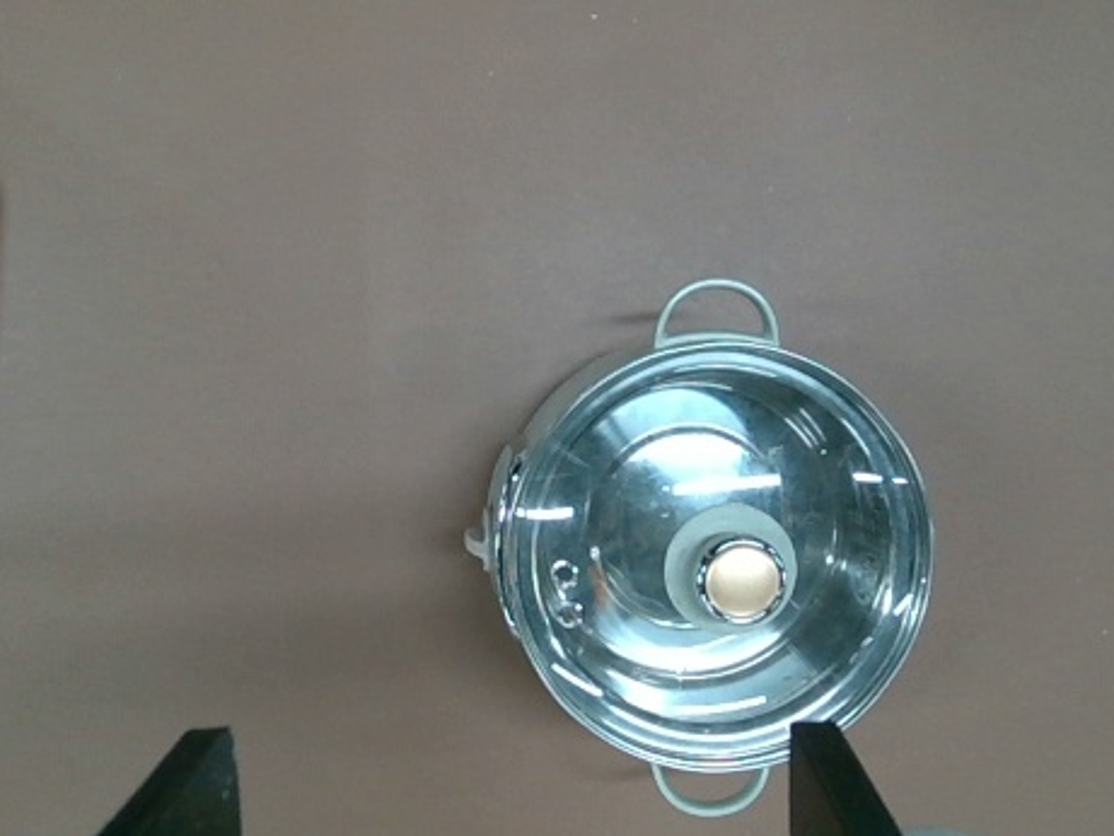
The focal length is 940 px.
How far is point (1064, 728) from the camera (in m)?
0.667
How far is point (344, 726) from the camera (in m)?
0.639
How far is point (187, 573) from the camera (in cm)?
62.9
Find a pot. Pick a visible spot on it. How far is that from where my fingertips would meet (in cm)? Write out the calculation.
Where the fingertips would meet: pixel (514, 740), depth ≈ 16.4 cm
Pot: pixel (701, 540), depth ≈ 48.4 cm
Ahead = object depth - fingertip depth = 48.4 - 16.4 = 32.0 cm
Right of the fingertips ≈ 7.6 cm
Down from the fingertips ≈ 1.3 cm
Straight-line distance = sqrt(ahead^2 + right^2 + down^2) = sqrt(32.0^2 + 7.6^2 + 1.3^2) = 32.9 cm
